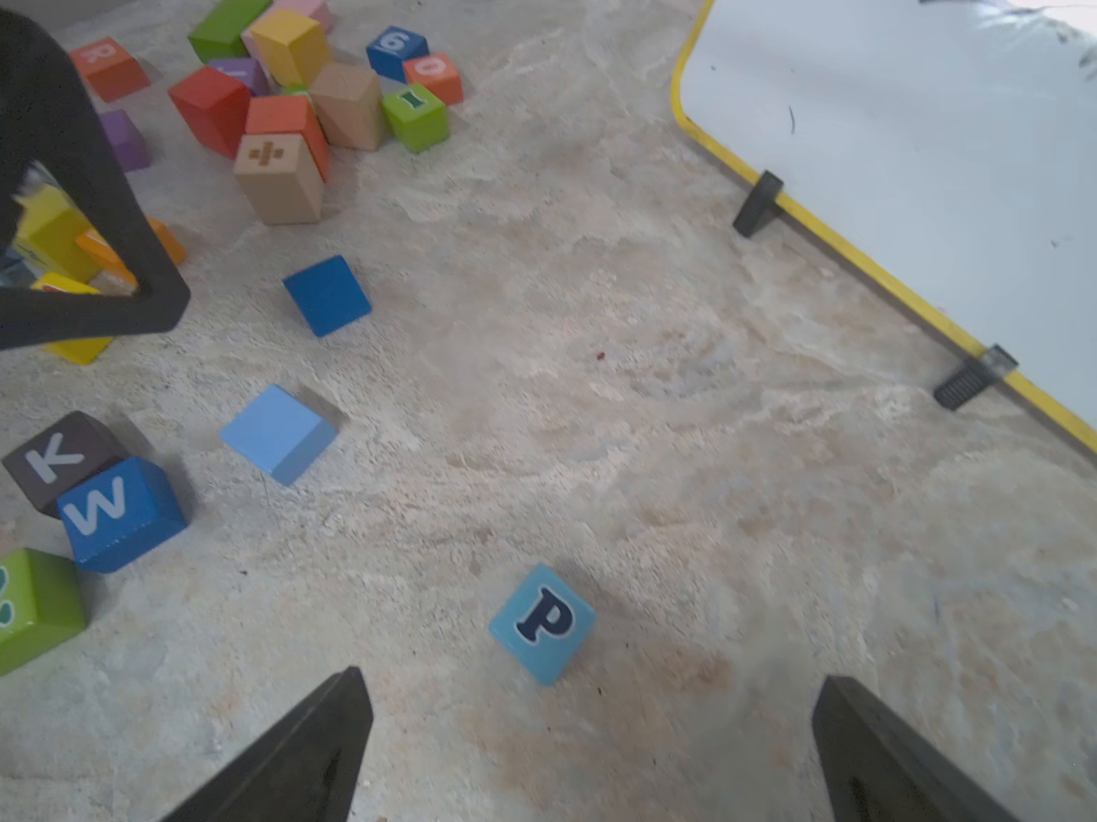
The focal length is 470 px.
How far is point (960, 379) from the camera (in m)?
0.226
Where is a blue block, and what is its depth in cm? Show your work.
Pixel: (532, 628)
Edges: (511, 598), (575, 650)
Apparent size = √((575 - 511)² + (650 - 598)²) = 82 px
Actual size ≈ 2.9 cm
Depth = focal length × actual size / apparent size = 470 × 2.9 / 82 = 16.6 cm
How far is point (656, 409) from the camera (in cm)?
23.3
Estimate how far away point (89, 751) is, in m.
0.162
